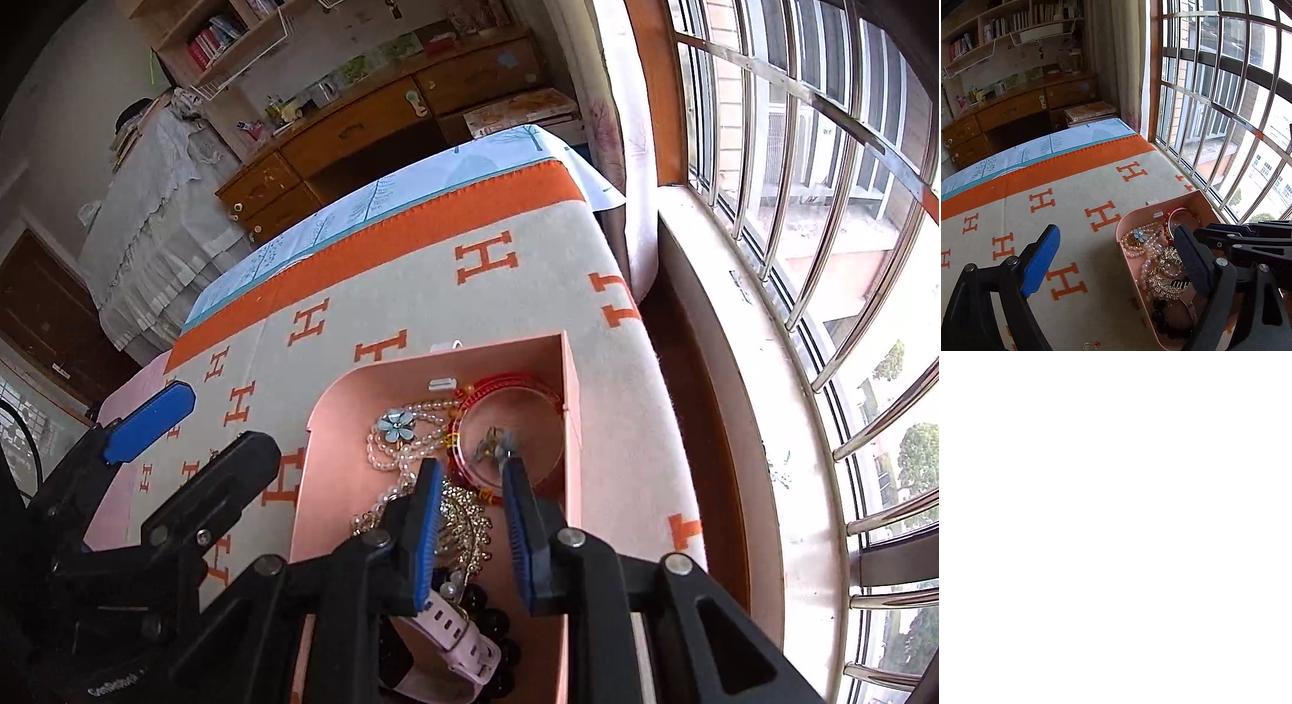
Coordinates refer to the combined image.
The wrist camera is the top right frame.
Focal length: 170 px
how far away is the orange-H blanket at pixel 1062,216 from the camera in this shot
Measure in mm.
244 mm or so.
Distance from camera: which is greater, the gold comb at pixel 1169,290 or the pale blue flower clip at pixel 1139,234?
It's the pale blue flower clip.
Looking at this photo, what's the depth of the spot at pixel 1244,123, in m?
It's 0.407 m away.
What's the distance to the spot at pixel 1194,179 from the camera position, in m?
The spot at pixel 1194,179 sits about 0.762 m away.
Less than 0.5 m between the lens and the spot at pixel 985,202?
yes
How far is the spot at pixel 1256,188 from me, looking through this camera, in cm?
About 42.8 cm.
